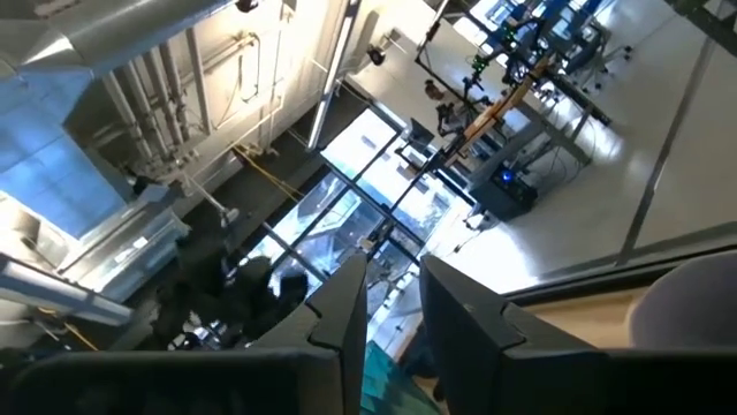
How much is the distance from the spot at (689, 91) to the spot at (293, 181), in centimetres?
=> Approximately 412.8 centimetres.
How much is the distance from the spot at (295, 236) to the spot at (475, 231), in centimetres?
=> Approximately 231.4 centimetres.
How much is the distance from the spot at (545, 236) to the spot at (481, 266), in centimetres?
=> Approximately 83.4 centimetres.
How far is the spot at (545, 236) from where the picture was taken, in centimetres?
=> Somewhere near 298.1 centimetres.
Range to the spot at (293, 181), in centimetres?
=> Roughly 507.5 centimetres.
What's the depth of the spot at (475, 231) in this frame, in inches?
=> Depth: 182.3 inches.
